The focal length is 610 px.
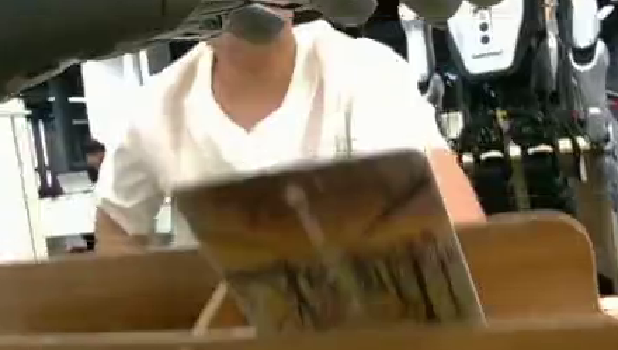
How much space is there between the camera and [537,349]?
12.2 cm

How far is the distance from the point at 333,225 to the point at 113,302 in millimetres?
104

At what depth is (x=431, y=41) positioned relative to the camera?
7.024 feet

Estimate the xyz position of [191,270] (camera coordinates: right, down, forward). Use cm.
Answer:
(-3.4, 2.8, 18.3)

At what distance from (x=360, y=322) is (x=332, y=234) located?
2.5 cm

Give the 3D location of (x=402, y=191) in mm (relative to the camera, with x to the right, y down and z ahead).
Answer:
(17, 3, 111)

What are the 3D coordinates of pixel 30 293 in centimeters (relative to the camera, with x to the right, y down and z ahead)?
(-9.0, 3.8, 20.3)

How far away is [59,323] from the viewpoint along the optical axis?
201 mm

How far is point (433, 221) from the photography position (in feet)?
0.371

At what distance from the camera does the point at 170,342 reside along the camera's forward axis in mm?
152

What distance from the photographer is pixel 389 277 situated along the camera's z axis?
4.88 inches

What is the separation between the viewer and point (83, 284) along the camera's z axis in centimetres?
19.6

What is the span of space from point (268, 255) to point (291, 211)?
1.4 centimetres

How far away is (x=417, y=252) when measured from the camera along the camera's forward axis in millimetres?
118

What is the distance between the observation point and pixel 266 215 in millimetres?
122
